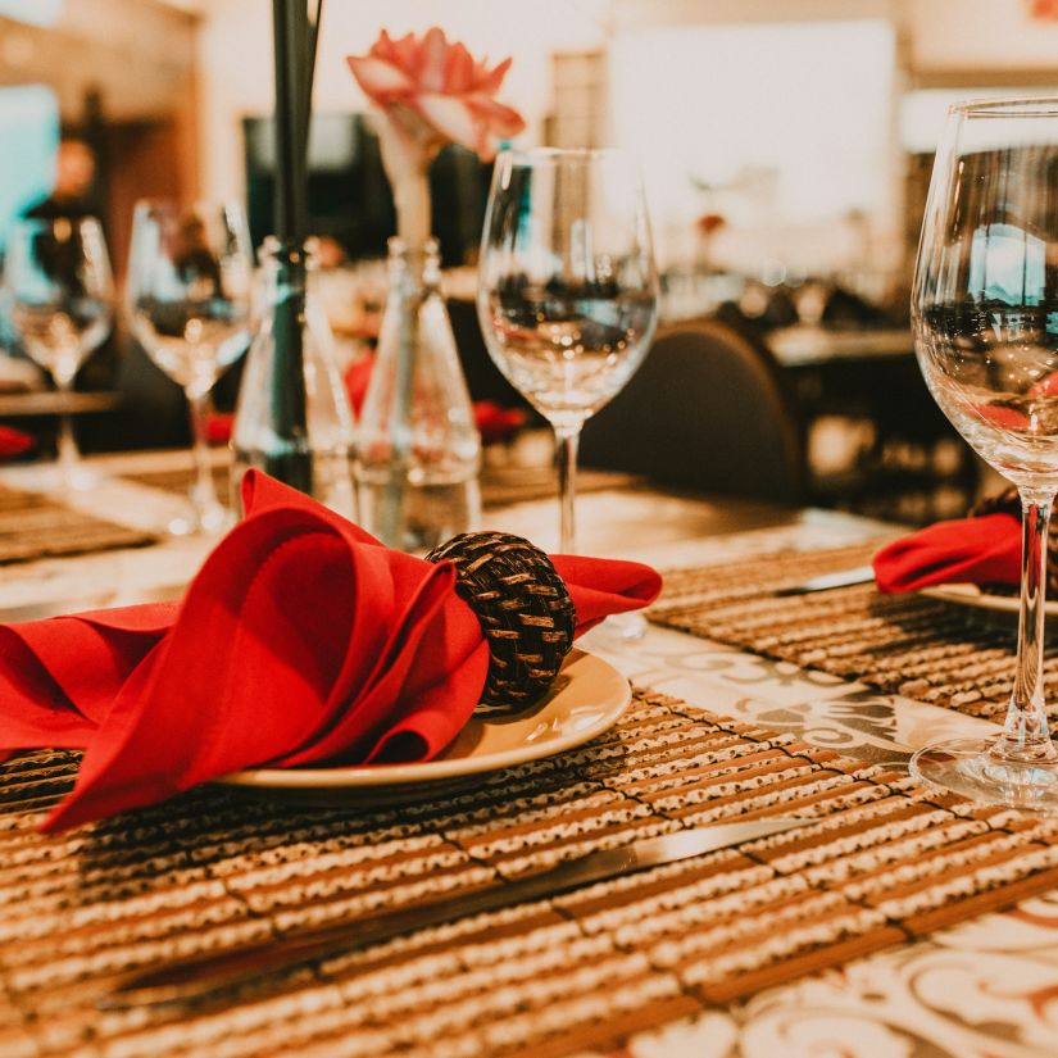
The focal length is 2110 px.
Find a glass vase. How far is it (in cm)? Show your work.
Pixel: (418, 416)
Edges: (413, 249), (421, 552)
Size in the image = √((421 - 413)² + (552 - 249)²) = 303 px
Actual size ≈ 14.6 cm
Depth = focal length · actual size / size in the image = 2110 · 14.6 / 303 = 101.7 cm
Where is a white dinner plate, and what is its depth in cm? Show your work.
Pixel: (473, 747)
Edges: (219, 781), (631, 693)
Size in the image = √((631 - 219)² + (781 - 693)²) = 421 px
Actual size ≈ 13.8 cm
Depth = focal length · actual size / size in the image = 2110 · 13.8 / 421 = 69.2 cm
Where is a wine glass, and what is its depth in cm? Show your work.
Pixel: (566, 287)
Edges: (566, 153), (570, 553)
Size in the image = √((570 - 566)² + (553 - 153)²) = 400 px
Actual size ≈ 16.5 cm
Depth = focal length · actual size / size in the image = 2110 · 16.5 / 400 = 87.0 cm
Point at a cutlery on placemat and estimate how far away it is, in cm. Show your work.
Pixel: (422, 915)
Edges: (104, 1002), (807, 822)
Size in the image = √((807 - 104)² + (1002 - 822)²) = 726 px
Actual size ≈ 20.8 cm
Depth = focal length · actual size / size in the image = 2110 · 20.8 / 726 = 60.5 cm
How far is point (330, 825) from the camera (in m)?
0.664
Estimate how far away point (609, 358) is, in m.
0.878
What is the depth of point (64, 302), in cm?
130.4
